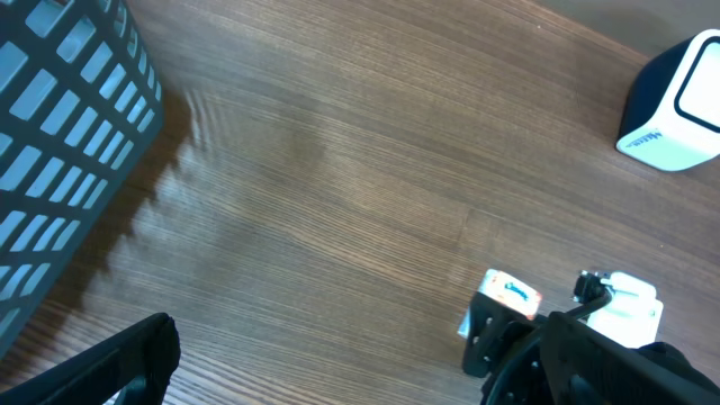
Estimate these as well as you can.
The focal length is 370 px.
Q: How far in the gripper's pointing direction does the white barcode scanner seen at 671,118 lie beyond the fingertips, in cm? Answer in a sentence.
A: The fingertips would come level with the white barcode scanner seen at 671,118 after a forward move of 30.1 centimetres.
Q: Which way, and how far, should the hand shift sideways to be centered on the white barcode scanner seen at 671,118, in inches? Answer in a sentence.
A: Measured sideways from the fingers, the position of the white barcode scanner seen at 671,118 is 12.5 inches to the right.
